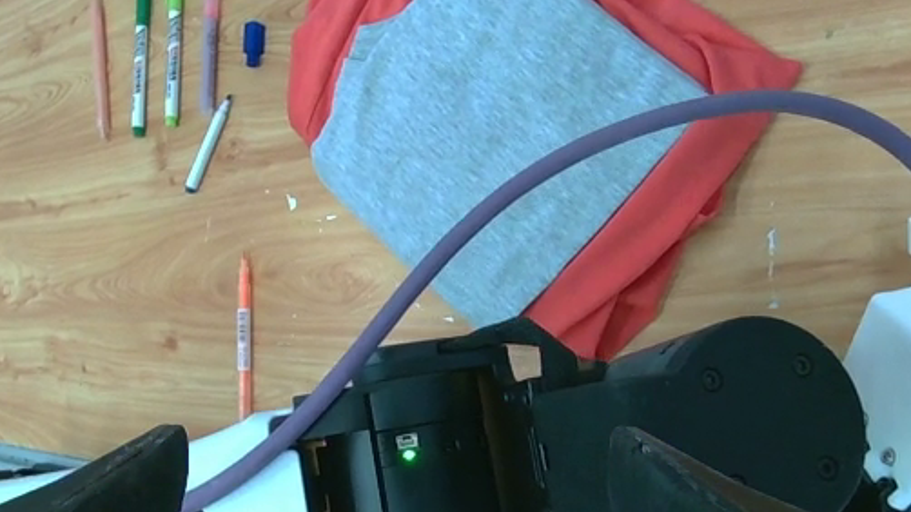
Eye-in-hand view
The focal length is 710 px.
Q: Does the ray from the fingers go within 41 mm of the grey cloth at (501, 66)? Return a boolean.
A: false
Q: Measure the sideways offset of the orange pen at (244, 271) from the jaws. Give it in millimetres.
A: 118 left
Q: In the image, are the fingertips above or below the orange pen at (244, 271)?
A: below
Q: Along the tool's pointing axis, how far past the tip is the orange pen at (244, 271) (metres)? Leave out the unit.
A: 0.326
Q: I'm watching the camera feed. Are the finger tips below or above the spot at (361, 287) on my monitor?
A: below
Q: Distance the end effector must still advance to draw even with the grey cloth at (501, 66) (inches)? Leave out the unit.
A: 11.7
